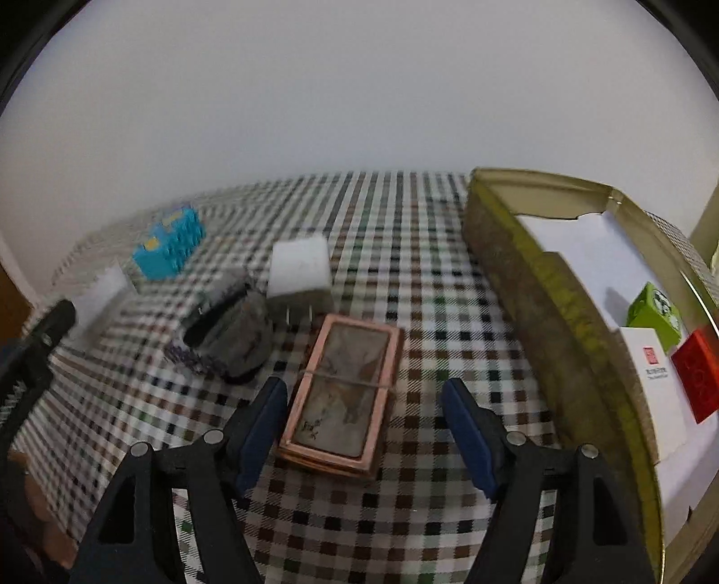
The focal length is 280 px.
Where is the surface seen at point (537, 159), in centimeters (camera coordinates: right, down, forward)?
(21.6, -17.7, 26.5)

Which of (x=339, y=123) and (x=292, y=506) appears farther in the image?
(x=339, y=123)

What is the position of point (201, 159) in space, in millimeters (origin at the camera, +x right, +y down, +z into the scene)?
(-200, -175, 270)

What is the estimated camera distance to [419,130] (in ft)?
0.84

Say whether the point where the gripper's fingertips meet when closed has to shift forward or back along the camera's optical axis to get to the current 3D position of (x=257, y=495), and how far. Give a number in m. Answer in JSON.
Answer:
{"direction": "back", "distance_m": 0.030}

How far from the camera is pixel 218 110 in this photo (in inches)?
8.83

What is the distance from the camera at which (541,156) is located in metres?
0.26

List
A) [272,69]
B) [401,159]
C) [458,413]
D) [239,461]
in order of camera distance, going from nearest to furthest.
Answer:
[239,461] → [458,413] → [272,69] → [401,159]

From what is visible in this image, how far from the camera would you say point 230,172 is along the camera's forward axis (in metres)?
0.29

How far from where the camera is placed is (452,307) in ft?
0.56

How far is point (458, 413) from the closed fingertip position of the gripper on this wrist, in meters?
0.05

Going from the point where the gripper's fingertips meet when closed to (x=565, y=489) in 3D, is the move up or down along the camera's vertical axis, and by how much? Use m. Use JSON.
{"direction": "down", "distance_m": 0.019}

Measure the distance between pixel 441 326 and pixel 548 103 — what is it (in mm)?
295

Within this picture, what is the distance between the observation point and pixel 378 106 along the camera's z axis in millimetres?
236

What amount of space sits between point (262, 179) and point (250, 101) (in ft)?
0.34

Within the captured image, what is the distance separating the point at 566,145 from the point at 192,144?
1.519 feet

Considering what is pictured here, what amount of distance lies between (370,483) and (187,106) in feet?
1.25

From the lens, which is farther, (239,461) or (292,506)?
(292,506)

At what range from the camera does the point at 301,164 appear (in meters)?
0.29

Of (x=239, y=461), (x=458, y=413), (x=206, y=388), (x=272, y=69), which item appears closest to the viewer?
(x=239, y=461)

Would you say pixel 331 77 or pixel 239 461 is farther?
pixel 331 77

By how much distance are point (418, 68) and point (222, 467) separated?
32.3cm

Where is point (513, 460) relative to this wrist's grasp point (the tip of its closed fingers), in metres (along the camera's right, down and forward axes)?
(0.041, 0.009, -0.067)

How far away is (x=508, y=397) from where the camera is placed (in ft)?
0.42

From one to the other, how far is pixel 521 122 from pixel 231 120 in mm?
327

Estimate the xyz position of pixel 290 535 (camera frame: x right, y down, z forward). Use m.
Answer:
(-0.033, 0.103, 0.087)

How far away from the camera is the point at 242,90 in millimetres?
211
